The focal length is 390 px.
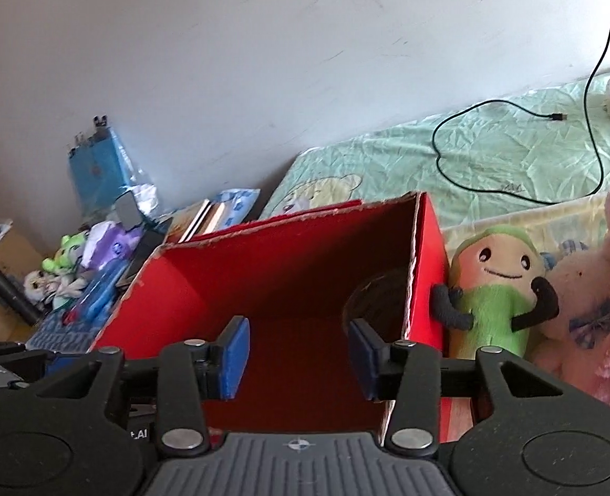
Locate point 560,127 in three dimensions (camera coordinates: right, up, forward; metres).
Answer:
(0.355, 0.161, 0.440)

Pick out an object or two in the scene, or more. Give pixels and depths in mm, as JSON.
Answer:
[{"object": "open red cardboard box", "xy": [425, 256], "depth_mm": 236}]

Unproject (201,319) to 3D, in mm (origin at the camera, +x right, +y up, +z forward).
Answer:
(-122, -85, 449)

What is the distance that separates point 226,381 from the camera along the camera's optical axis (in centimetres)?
9.2

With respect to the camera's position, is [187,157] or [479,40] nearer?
[479,40]

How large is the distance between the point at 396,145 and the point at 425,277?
43.7 cm

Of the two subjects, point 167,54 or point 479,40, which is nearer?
point 479,40

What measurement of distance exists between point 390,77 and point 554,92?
0.930 ft

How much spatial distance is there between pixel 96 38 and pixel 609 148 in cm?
98.8

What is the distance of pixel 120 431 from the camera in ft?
0.179

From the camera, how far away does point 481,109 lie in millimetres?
573

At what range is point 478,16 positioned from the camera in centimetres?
49.4

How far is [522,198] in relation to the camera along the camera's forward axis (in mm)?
386

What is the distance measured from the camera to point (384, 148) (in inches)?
24.64

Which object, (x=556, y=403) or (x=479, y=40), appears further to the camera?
(x=479, y=40)

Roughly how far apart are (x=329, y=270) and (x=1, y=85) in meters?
1.253

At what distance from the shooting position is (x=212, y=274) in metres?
0.409

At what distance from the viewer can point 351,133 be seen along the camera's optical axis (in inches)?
28.15
